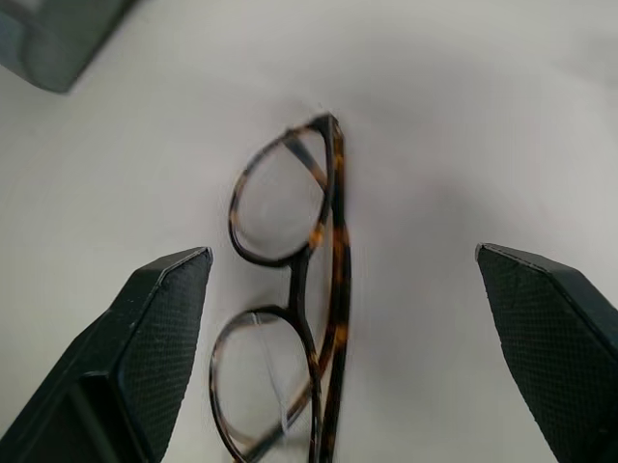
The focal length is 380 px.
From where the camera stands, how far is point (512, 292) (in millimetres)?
85

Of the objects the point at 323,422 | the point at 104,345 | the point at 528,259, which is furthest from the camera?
the point at 323,422

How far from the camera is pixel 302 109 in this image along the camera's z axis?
16.5 centimetres

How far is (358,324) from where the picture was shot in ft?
0.455

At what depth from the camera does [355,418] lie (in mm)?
130

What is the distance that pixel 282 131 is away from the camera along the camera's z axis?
163 mm

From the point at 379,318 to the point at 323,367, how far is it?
2.7 cm

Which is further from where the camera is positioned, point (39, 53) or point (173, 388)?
point (39, 53)

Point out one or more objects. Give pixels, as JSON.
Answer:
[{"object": "glasses", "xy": [289, 338]}]

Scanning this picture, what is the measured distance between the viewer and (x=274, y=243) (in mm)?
151

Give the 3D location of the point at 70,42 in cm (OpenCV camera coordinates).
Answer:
(-10.9, -8.8, 17.7)

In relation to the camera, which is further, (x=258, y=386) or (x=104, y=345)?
(x=258, y=386)

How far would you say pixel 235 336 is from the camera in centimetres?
14.4

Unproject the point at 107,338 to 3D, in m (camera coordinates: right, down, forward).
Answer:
(-0.032, 0.017, 0.061)

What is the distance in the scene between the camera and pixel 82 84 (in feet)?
0.616

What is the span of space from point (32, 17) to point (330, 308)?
17.1 cm

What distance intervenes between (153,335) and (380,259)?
95 mm
